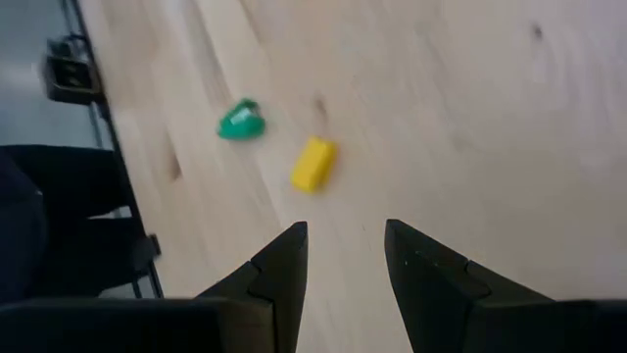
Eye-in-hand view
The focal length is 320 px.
distance camera the spot at pixel [201, 183]
Answer in inches. A rough figure will do. Answer: 12
distance camera the spot at pixel [391, 336]
Answer in inches. A rough figure will do. Answer: 8
distance camera the spot at pixel [408, 105]
Answer in inches. A rough figure will do. Answer: 8
distance camera the spot at pixel [305, 174]
Answer in inches. A rough figure will do. Answer: 8
